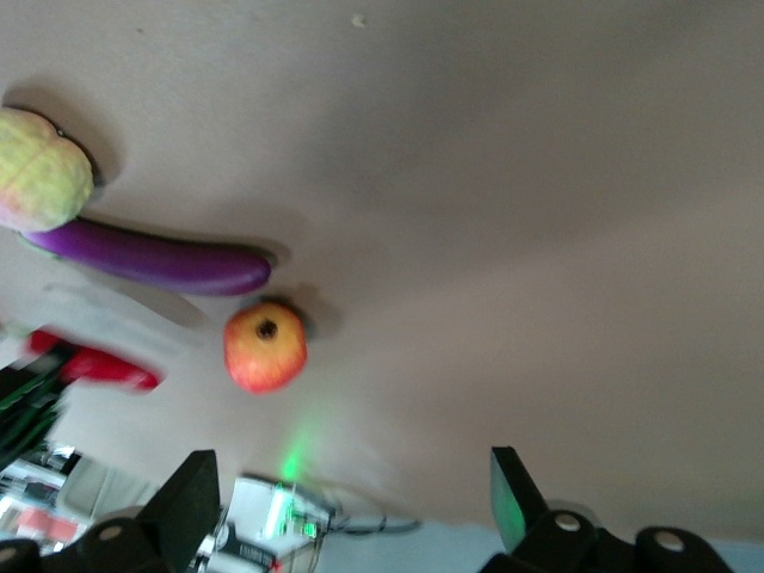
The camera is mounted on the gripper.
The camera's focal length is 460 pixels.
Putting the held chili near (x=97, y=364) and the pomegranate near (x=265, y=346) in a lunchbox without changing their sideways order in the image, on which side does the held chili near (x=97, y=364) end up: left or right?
Left.
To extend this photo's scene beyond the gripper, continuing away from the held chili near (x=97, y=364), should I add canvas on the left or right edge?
Right.
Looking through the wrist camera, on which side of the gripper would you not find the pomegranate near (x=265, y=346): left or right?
Right.
